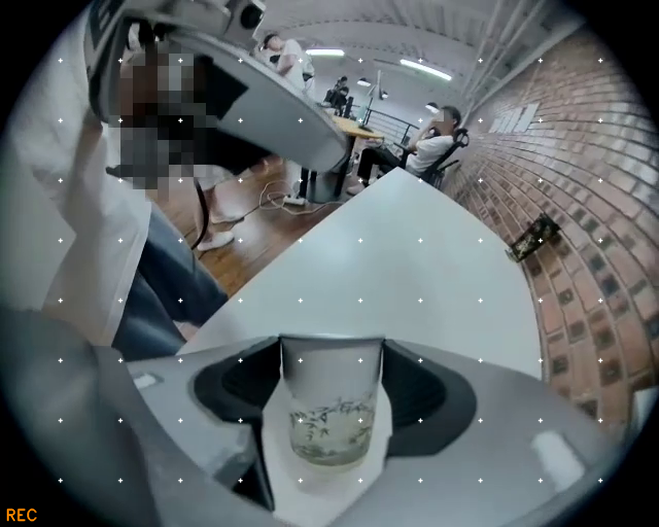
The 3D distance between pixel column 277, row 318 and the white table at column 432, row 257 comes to 0.274 m.
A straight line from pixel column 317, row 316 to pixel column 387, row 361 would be 0.101 m long.
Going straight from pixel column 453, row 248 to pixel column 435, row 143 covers 1.487 m.
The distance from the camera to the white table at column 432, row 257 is 0.258 m.
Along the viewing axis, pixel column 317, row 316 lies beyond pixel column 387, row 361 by 0.090 m.
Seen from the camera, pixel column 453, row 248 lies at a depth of 0.295 m.
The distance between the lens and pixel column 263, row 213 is 1.446 m.
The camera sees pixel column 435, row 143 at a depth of 1.065 m.
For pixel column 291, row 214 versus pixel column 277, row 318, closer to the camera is pixel column 277, row 318.
